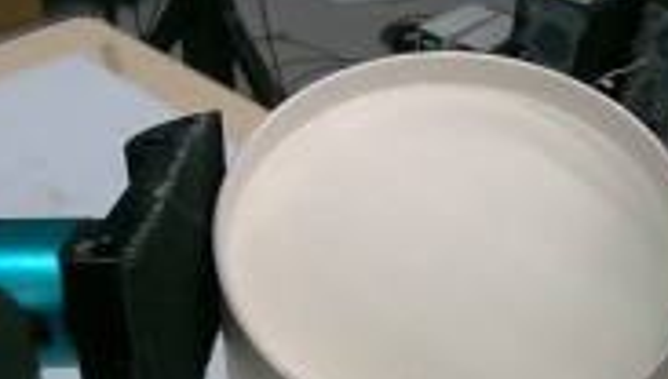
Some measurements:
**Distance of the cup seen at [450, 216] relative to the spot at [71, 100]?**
roughly 61.9 cm

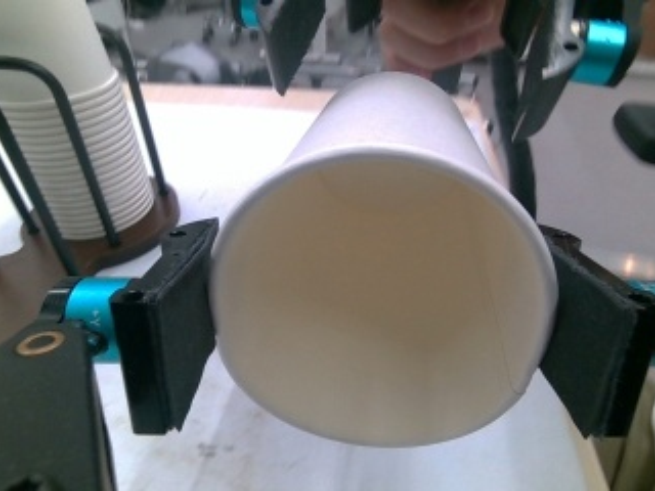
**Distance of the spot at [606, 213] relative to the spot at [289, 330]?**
roughly 148.8 cm

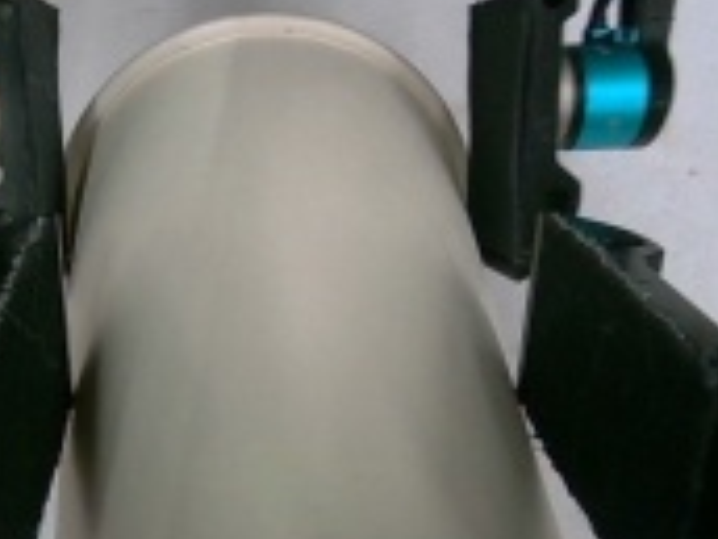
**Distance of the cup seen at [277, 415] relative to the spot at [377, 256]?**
roughly 2.5 cm

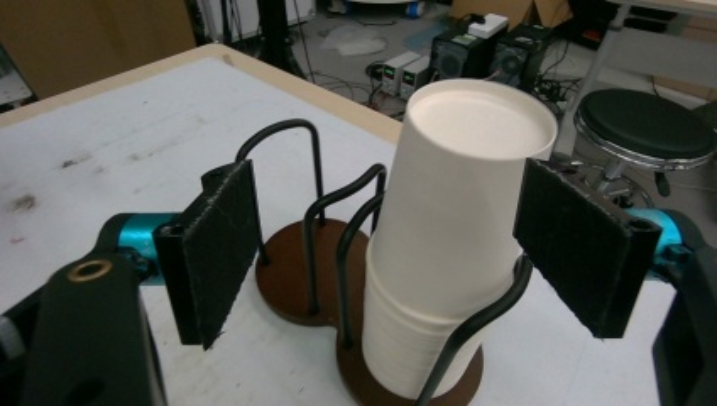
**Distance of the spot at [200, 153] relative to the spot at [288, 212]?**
roughly 15.3 cm

